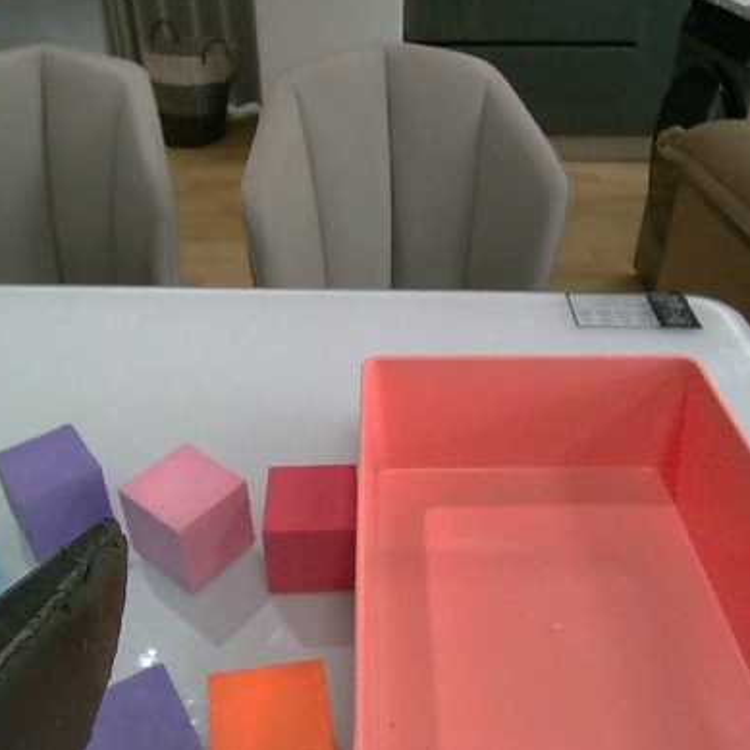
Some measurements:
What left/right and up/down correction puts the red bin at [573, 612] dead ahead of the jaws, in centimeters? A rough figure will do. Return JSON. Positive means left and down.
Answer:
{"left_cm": -12, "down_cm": 33}
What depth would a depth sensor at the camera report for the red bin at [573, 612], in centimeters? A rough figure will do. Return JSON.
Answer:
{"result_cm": 51}
